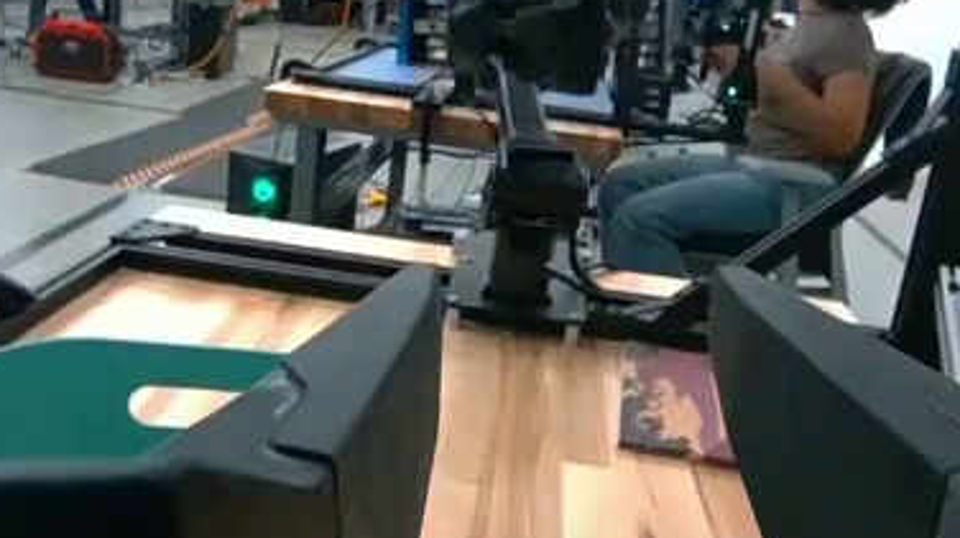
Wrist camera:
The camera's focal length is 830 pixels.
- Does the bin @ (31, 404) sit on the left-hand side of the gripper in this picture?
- Yes.
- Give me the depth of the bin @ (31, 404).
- Approximately 39.8 cm.
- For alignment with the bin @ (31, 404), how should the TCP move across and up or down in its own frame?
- Left: 24.9 cm and down: 19.0 cm.
